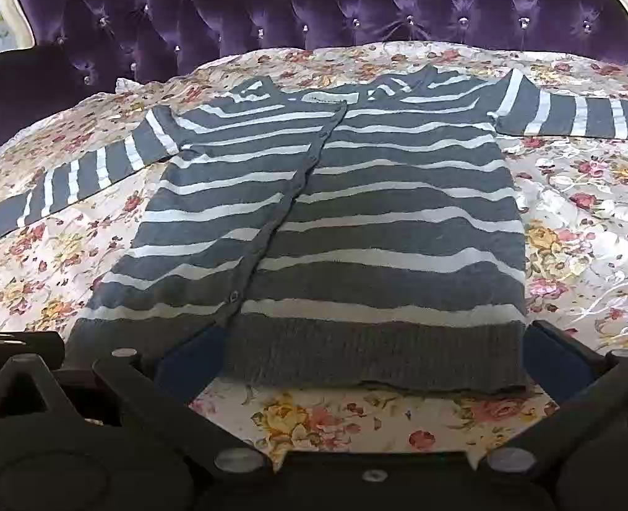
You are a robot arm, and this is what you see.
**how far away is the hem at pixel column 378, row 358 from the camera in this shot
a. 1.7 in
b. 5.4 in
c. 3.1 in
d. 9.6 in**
d

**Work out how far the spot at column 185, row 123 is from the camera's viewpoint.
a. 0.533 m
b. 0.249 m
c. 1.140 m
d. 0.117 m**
a

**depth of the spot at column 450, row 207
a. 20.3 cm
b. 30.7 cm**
b

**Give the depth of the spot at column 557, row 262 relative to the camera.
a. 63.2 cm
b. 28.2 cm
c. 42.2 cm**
b

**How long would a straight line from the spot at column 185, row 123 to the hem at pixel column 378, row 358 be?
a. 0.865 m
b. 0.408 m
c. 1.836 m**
b

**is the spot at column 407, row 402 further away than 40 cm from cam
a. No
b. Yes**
a

